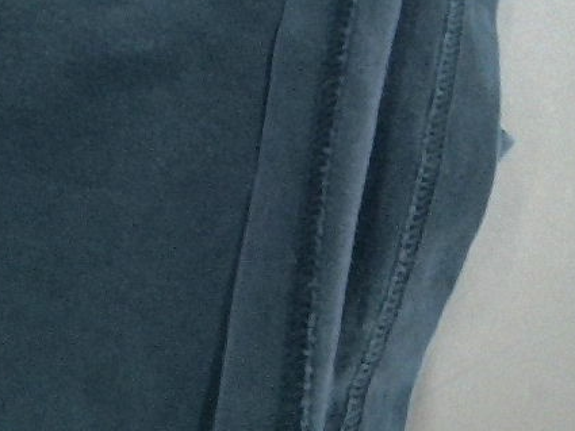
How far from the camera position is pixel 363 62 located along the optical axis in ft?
0.538

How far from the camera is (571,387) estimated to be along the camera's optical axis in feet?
0.621

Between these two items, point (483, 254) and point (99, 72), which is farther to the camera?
point (483, 254)

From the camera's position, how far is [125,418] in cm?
15.0

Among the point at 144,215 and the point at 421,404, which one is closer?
the point at 144,215

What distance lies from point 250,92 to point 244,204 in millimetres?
29

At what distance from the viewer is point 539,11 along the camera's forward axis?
0.193m

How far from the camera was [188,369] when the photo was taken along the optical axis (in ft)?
0.510

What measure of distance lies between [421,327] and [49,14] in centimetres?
12.5

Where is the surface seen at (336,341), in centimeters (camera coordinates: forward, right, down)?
(15.8, 1.2, 3.2)

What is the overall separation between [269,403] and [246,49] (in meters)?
0.091

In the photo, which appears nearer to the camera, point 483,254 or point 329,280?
point 329,280

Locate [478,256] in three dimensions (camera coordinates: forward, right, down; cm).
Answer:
(18.4, 5.4, 1.2)

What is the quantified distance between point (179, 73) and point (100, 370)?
3.02 inches

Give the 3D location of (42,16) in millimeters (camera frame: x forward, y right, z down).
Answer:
(149, -59, -48)

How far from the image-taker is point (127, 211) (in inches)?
6.03

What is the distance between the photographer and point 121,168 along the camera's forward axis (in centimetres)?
15.3

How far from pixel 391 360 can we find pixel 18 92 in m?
0.117

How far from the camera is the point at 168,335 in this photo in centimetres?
15.5

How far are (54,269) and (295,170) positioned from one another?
6.5 centimetres

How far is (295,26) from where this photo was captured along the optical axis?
6.53 inches
